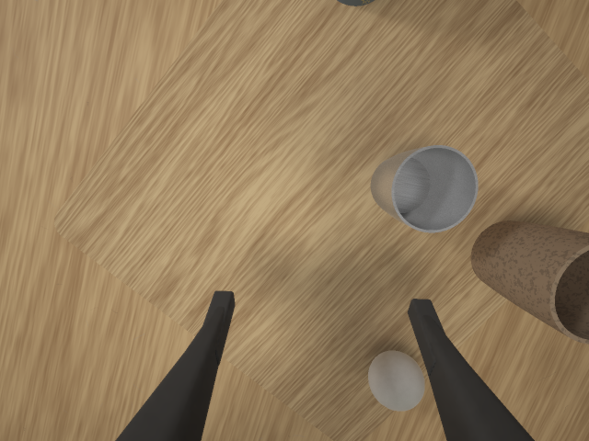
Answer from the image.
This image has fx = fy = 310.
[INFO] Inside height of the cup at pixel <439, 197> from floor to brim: 4.9 centimeters
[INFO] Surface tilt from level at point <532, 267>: 89 degrees
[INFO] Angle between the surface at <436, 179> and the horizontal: 84 degrees
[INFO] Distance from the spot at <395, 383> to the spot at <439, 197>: 12.9 centimeters
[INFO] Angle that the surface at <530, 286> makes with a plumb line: 1 degree
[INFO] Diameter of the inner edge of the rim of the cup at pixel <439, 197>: 4.5 centimeters
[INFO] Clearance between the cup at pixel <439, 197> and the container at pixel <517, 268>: 4.7 centimeters
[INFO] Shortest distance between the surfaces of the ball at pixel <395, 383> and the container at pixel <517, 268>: 7.6 centimeters
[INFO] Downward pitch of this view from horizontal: 80 degrees
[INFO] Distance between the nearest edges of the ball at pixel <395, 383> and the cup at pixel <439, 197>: 9.9 centimeters
